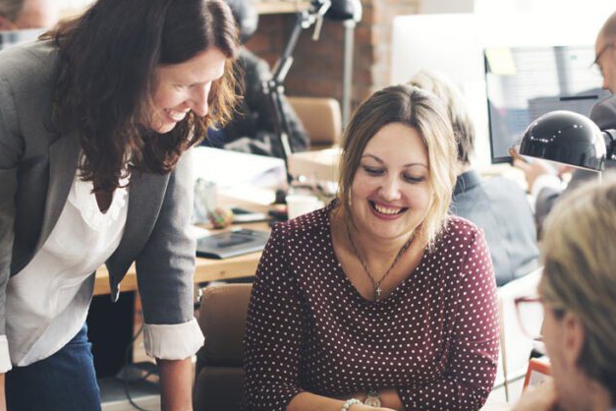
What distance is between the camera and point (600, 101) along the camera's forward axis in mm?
3683

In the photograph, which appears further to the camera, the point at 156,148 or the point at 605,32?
the point at 605,32

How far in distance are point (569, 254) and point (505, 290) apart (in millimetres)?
1676

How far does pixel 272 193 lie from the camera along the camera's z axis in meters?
3.80

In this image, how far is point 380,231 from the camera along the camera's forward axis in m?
2.07

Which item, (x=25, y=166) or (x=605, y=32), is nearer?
(x=25, y=166)

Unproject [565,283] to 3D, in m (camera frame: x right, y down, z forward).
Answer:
(0.22, 0.07, 1.08)

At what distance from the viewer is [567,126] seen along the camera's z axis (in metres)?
1.92

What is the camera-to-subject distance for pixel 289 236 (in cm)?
205

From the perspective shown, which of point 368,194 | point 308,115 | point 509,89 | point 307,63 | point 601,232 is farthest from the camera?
point 307,63

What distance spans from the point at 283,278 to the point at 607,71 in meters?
2.04

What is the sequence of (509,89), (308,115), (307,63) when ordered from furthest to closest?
(307,63) → (308,115) → (509,89)

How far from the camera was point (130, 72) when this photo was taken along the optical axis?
1.62m

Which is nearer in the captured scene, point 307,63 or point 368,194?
point 368,194

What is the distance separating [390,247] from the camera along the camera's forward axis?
208 cm

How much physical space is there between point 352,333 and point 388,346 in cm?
6

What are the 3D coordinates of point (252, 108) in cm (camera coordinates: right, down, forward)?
(-22, -38, 487)

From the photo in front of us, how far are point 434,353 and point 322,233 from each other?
27 cm

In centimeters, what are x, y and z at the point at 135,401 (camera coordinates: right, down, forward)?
(-43, 49, 311)

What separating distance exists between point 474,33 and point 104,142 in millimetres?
2290

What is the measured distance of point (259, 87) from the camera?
189 inches

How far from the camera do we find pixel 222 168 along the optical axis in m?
3.86

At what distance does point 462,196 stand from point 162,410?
1.26 metres
